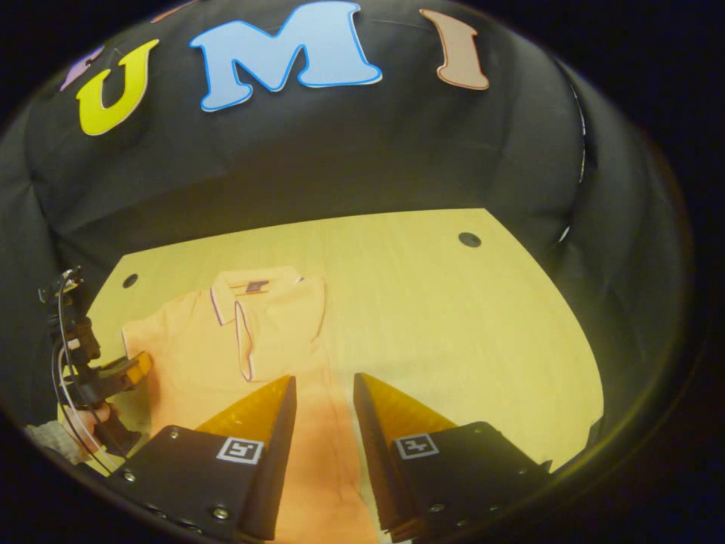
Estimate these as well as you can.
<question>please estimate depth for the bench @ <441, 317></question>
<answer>Roughly 366mm.</answer>
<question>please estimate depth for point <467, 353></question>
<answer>Roughly 312mm.</answer>
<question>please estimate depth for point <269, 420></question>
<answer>Roughly 83mm.</answer>
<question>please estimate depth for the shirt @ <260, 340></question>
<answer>Roughly 320mm.</answer>
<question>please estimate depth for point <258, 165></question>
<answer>Roughly 423mm.</answer>
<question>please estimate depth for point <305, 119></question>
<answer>Roughly 365mm.</answer>
